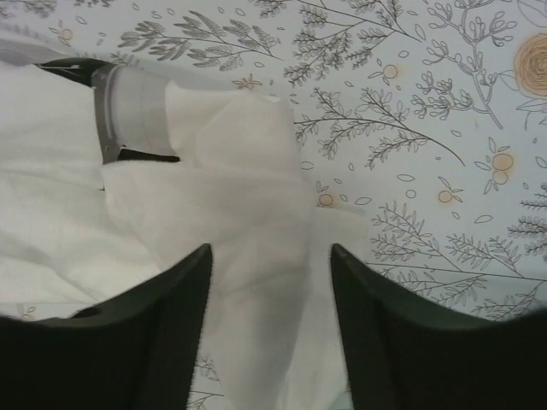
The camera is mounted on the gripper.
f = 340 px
Need depth of pixel (139, 176) from the camera.
[A] 7 inches
[B] 3 inches
A
Where along the depth axis is pixel (89, 93), counting from the camera?
[A] 1 inch
[B] 2 inches
[C] 7 inches
[D] 4 inches
C
I want to know how far pixel (487, 202) is from the camera.
[A] 9 inches
[B] 2 inches
[C] 4 inches
[D] 1 inch
A
How far away from the viewer does pixel (266, 41) sit?
[A] 18 inches
[B] 4 inches
[C] 9 inches
C
Who's closer to the camera, pixel (184, 177) or pixel (404, 115)?
[A] pixel (184, 177)
[B] pixel (404, 115)
A
Depth reading at pixel (91, 118)?
[A] 12 inches
[B] 7 inches
B
